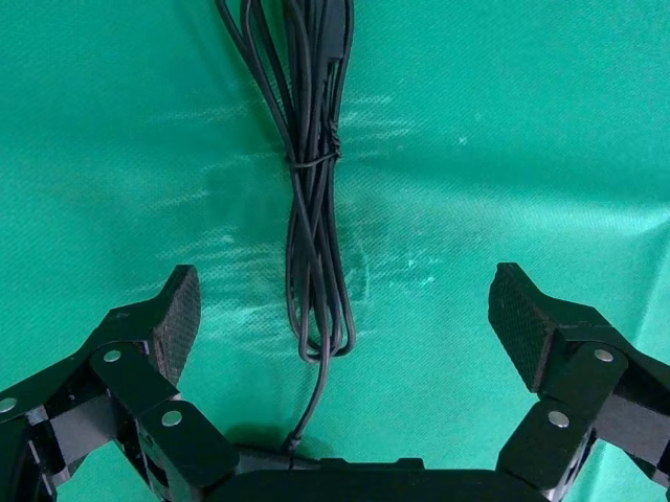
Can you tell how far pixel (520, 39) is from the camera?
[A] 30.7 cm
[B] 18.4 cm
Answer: B
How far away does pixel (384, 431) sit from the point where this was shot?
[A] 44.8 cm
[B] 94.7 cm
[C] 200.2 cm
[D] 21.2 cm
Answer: D
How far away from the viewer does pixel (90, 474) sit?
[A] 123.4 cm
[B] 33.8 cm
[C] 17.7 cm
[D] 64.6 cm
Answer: C
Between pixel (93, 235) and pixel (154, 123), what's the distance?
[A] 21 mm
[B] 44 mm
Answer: B
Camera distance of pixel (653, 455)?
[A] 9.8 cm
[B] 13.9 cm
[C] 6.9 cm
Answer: A
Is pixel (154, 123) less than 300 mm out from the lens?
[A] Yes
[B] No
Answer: A
